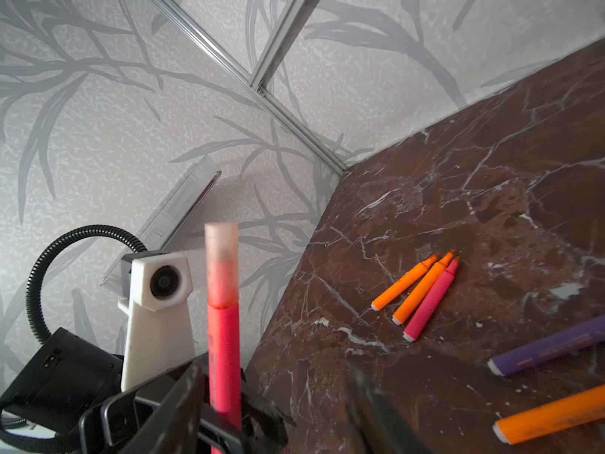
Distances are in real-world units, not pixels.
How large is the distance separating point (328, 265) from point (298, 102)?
47.8 cm

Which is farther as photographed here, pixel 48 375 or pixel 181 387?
pixel 48 375

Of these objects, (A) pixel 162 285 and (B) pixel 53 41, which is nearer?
(A) pixel 162 285

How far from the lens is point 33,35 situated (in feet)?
1.753

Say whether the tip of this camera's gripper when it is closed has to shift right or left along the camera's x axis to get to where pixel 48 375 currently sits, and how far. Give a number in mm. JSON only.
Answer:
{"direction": "left", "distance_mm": 167}

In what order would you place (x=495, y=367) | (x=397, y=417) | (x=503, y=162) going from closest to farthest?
(x=397, y=417)
(x=495, y=367)
(x=503, y=162)

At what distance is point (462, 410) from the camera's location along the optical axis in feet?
0.902

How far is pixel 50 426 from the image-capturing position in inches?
6.30

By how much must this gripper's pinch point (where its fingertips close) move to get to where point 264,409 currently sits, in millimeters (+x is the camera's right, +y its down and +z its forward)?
(-7, 33, 31)

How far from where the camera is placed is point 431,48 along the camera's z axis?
54.1cm

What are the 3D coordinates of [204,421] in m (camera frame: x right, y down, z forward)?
(-0.044, 0.082, 0.109)

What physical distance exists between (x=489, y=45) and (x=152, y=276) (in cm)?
64.0

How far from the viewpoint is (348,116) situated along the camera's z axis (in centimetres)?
75.2

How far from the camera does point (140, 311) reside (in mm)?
154

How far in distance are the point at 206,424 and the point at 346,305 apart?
40.7 cm

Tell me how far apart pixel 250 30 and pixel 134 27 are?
1.063 feet

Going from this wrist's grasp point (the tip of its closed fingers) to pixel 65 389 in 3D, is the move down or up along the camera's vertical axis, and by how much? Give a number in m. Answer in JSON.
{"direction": "down", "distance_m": 0.059}

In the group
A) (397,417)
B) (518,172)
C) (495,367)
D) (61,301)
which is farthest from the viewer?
(61,301)

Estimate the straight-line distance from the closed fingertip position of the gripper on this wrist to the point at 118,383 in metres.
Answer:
0.181

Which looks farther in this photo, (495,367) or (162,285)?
(495,367)

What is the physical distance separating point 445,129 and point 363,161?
0.828 ft

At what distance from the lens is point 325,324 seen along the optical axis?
506 mm

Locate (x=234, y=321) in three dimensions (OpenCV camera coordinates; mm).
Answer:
(-33, 42, 118)

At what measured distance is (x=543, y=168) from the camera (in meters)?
0.361

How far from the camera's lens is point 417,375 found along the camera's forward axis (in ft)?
1.066

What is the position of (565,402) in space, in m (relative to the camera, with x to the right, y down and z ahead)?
(0.202, 0.128, 0.225)

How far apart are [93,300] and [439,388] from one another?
0.687 metres
